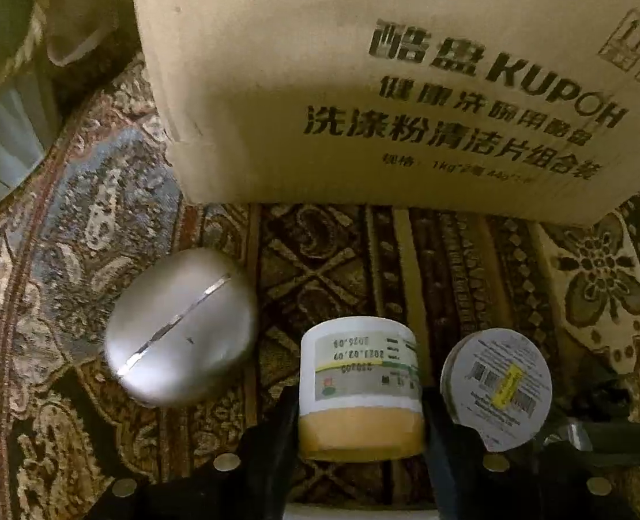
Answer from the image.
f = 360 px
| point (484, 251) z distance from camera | 6in. |
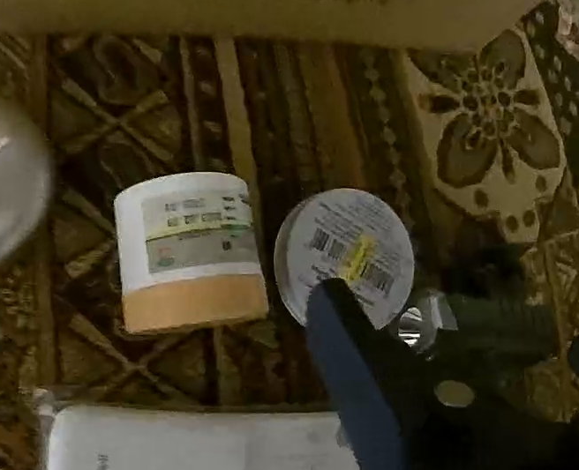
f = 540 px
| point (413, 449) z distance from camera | 3in. |
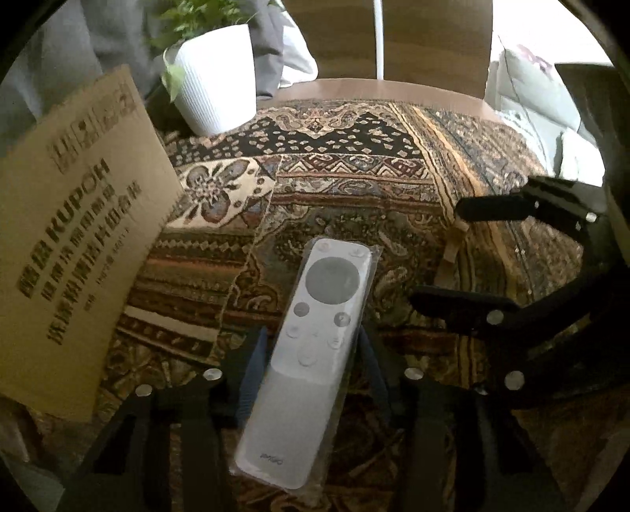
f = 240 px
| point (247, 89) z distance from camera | 11in. |
